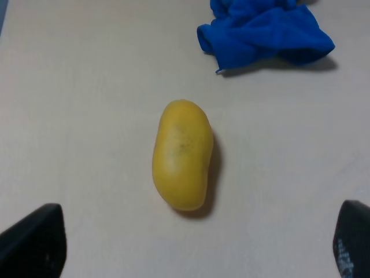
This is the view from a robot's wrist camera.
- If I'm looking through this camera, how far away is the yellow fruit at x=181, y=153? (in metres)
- 0.345 metres.
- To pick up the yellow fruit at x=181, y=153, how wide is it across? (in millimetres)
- 59 millimetres.
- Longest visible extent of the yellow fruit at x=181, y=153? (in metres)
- 0.113 metres.
